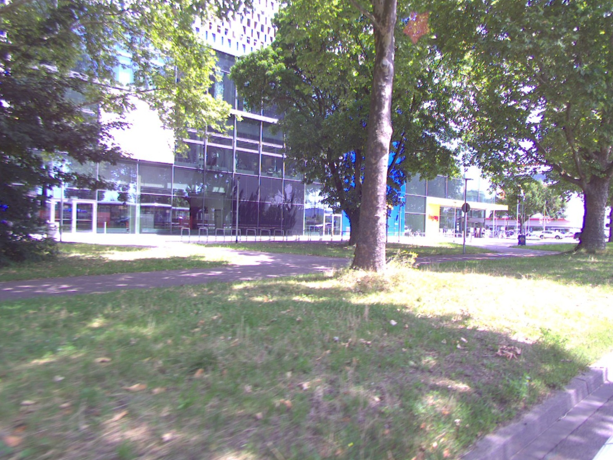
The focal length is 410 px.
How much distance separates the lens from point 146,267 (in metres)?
13.3

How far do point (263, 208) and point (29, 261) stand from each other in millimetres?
24015

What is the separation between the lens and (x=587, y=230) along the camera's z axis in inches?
835

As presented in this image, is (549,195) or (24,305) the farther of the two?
(549,195)

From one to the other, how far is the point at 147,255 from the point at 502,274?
42.9 feet

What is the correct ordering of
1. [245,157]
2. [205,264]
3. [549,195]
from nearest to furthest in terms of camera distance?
[205,264], [245,157], [549,195]

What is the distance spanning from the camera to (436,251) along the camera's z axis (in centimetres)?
2493

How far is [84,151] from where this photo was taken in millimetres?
13401

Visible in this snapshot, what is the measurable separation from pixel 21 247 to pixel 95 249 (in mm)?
5086

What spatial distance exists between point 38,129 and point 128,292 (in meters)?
7.89

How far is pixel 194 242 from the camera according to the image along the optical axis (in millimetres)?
24130

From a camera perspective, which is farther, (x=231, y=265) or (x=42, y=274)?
(x=231, y=265)

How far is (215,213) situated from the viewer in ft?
148

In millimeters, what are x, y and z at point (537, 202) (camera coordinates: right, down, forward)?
(40380, -4681, 71913)

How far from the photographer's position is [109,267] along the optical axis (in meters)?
13.3

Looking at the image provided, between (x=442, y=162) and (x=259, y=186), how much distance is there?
15.6 m

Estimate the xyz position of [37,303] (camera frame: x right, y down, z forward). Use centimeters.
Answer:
(-413, 109, 625)

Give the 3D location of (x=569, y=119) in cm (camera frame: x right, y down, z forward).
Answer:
(992, -400, 1548)

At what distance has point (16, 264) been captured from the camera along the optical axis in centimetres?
1314

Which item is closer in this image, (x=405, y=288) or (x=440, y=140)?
(x=405, y=288)

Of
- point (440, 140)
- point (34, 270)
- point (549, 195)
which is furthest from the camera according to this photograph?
point (549, 195)

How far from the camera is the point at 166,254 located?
17.6m

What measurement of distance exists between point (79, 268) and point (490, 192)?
98.1 ft
